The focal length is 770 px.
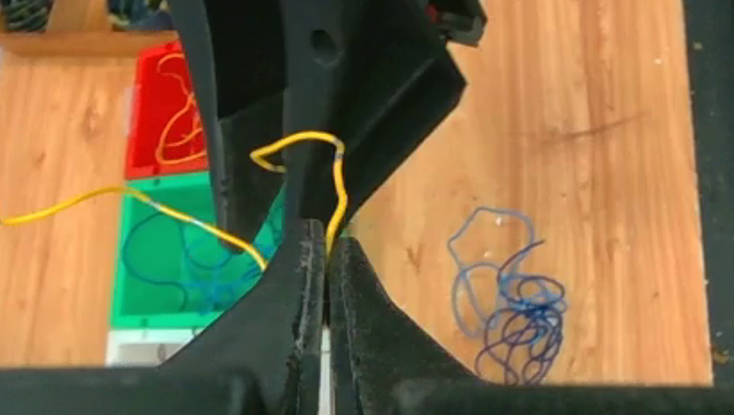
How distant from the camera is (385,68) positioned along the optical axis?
21.1 centimetres

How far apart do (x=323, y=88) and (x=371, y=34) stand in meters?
0.019

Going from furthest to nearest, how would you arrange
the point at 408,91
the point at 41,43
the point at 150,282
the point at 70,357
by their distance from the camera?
the point at 41,43, the point at 70,357, the point at 150,282, the point at 408,91

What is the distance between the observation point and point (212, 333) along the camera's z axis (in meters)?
0.093

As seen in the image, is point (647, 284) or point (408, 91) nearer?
point (408, 91)

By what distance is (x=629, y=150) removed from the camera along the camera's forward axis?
1.840 ft

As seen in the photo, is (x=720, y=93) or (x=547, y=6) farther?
(x=547, y=6)

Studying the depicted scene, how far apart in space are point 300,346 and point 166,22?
0.643 metres

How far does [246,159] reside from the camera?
223 mm

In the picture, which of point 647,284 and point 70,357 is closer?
point 647,284

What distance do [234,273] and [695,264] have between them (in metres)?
0.356

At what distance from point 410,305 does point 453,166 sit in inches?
4.44

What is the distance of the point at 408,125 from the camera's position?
0.757ft

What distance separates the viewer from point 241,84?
213 millimetres

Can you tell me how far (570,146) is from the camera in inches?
22.71

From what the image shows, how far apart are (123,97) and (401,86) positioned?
0.600 meters

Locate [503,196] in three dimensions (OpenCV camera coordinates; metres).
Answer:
(0.102, -0.009, 0.587)

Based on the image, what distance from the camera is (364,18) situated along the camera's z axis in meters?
0.187

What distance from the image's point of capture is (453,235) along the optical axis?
59.3 cm

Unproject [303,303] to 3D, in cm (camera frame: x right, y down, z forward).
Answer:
(-0.9, 1.3, 10.5)

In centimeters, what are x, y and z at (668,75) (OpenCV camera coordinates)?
(21.8, -9.6, 56.1)

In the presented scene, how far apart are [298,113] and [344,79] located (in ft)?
0.051

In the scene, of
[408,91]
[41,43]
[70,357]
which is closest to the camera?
[408,91]
